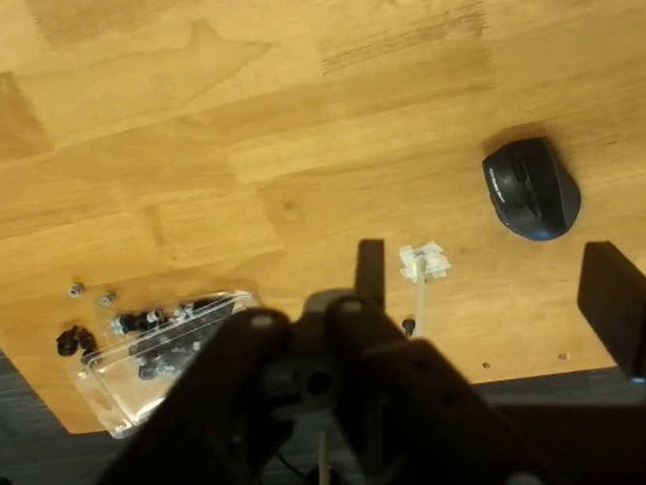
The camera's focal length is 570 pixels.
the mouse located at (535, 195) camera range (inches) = 18.7
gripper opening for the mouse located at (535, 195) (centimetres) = 6.8
